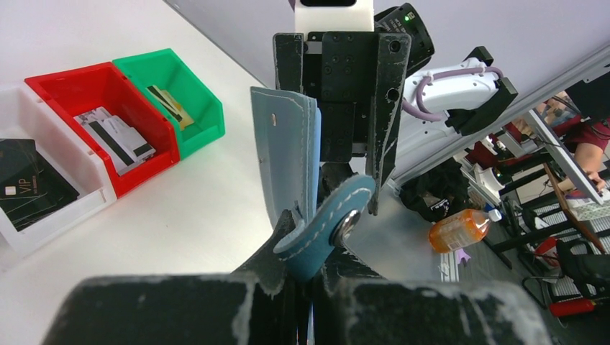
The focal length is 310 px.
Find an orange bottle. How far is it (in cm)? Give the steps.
Location: (460, 230)
Edge pixels: (431, 243), (500, 212)
Apparent span = sqrt((500 - 431)^2 + (243 - 212)^2) = 76 px
Real span: about 20.6 cm
Depth = focal length * real span / apparent span = 310 * 20.6 / 76 = 84.0 cm
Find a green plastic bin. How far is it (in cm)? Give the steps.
Location: (157, 68)
Edge pixels: (146, 53), (209, 142)
Apparent span = sqrt((209 - 146)^2 + (142 - 53)^2) = 109 px
Real span: about 18.4 cm
Depth = focal length * real span / apparent span = 310 * 18.4 / 109 = 52.3 cm
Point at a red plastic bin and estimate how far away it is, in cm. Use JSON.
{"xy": [77, 90], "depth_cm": 46.0}
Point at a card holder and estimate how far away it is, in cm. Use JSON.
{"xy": [285, 111], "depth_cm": 14.1}
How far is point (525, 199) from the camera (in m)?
4.186
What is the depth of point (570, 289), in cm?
360.4
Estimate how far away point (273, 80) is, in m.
0.895
